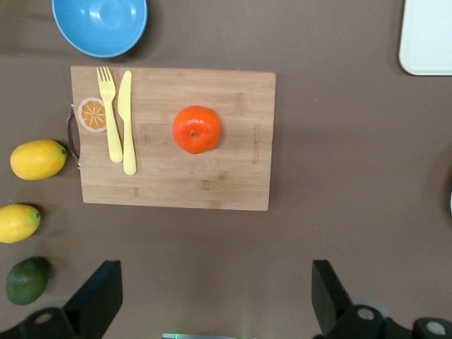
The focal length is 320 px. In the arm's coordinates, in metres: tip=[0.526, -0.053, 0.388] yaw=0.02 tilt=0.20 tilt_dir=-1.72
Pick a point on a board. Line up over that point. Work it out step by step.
Board: at (220, 176)
Where the gripper would land: (239, 118)
Gap right in the image ≈ -0.034 m
Gap up in the image ≈ -0.098 m
Image right, in the arm's axes = (cos(yaw), sin(yaw)) = (cos(0.02), sin(0.02)) = (1.000, 0.020)
Image up, in the arm's axes = (-sin(yaw), cos(yaw)) = (-0.020, 1.000)
Move = gap right × image right + gap up × image up = -0.034 × (1.000, 0.020) + (-0.098) × (-0.020, 1.000) = (-0.032, -0.099) m
Target = tip + move = (0.526, -0.053) + (-0.032, -0.099) = (0.494, -0.152) m
Distance to move = √((-0.032)² + (-0.099)²) = 0.104 m
Already lined up (within 0.02 m)? 0.104 ≥ 0.02, so no
